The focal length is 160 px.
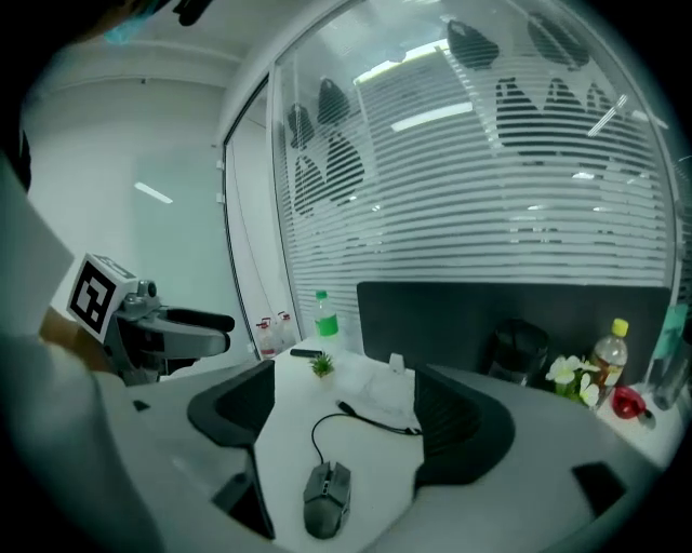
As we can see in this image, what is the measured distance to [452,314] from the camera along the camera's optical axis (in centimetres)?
28.6

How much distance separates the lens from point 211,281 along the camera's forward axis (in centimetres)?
107.0

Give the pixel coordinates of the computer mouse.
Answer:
(327,497)

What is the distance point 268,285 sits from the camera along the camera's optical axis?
170.7 centimetres

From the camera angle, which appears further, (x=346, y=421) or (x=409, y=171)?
(x=409, y=171)

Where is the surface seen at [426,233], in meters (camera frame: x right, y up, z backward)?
(0.185, 0.111, -0.347)

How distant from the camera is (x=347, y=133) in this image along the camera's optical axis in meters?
0.415

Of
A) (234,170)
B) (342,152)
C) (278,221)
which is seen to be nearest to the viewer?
(342,152)

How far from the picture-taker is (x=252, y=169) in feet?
4.733

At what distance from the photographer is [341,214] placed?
488 millimetres

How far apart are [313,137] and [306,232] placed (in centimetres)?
38.1

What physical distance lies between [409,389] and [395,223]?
40.7 cm

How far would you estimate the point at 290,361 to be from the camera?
0.501 metres

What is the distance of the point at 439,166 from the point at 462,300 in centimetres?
30.1

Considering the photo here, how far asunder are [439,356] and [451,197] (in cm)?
35.6

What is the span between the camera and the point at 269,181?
23.66 inches

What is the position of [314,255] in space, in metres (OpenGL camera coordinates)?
(-0.118, 0.096, -0.583)

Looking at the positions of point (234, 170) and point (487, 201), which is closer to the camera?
point (487, 201)
